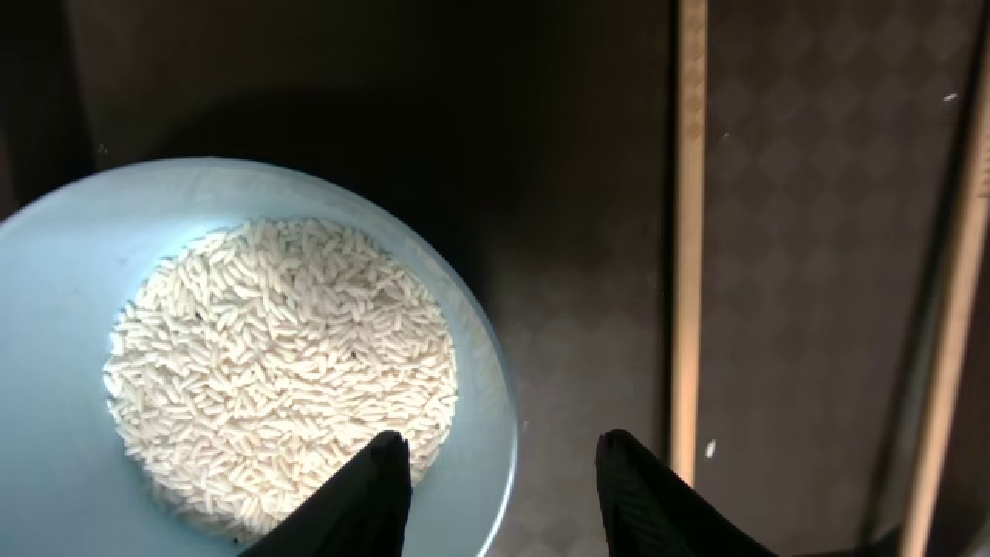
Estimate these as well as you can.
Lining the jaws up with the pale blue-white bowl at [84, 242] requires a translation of 9.2 cm left and 3.0 cm up.
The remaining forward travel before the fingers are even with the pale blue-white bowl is 3.3 cm.
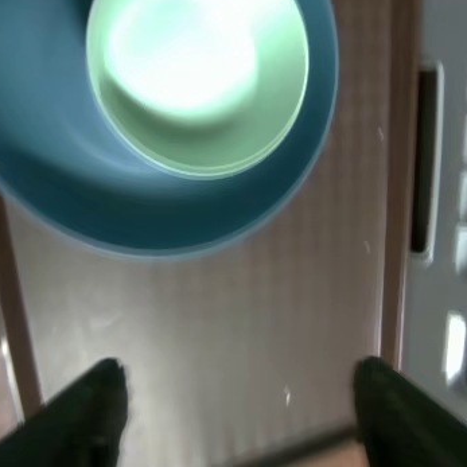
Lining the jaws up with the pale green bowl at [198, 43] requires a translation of 2.3 cm left and 5.4 cm up.
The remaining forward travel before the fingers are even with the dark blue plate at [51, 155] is 16.7 cm.
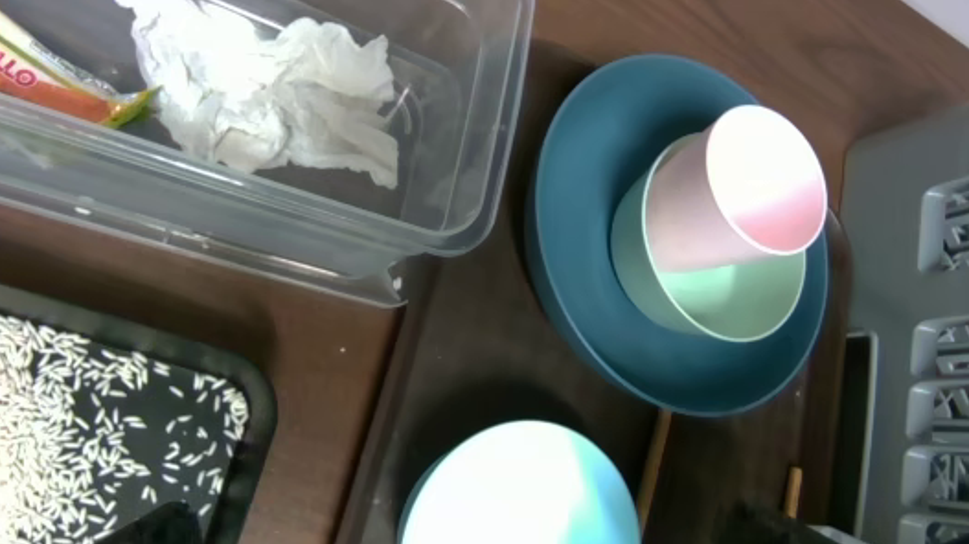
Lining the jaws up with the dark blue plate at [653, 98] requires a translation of 11.8 cm right and 3.5 cm up.
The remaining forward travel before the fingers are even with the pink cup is 23.3 cm.
